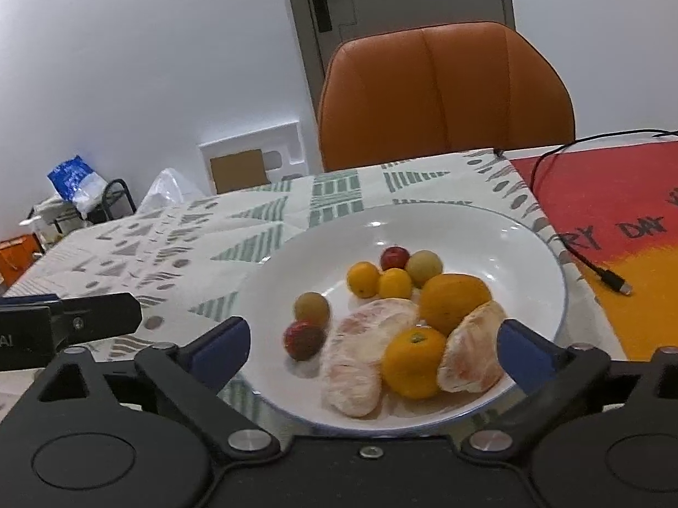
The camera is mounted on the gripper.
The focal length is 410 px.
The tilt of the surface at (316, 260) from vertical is 49 deg.
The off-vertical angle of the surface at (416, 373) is 40 deg.
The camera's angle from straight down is 58 deg.
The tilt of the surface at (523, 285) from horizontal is 42 deg.
